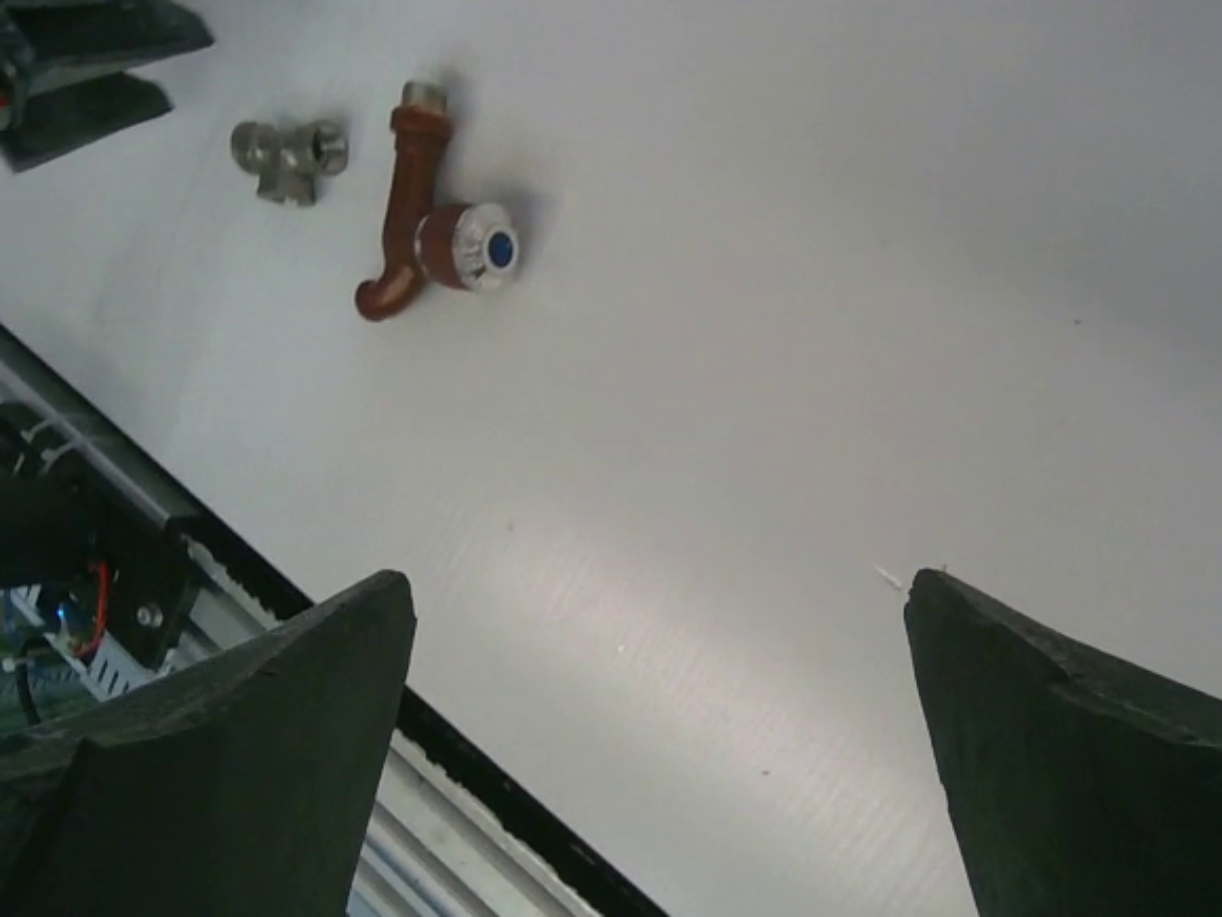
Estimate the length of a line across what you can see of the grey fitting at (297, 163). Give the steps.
Physical span ≈ 5.5 cm
Endpoints: (239, 165), (347, 162)
Span in pixels = √((347 − 239)² + (165 − 162)²) = 108 px
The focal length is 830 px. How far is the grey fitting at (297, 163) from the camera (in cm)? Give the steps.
Distance = focal length × physical span / span in pixels = 830 × 5.5 / 108 = 42.3 cm
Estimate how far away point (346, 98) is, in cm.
40.9
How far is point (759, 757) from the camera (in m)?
0.340
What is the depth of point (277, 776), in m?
0.097
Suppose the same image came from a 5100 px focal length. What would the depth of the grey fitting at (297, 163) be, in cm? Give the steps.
Distance = focal length × physical span / span in pixels = 5100 × 5.5 / 108 = 259.7 cm
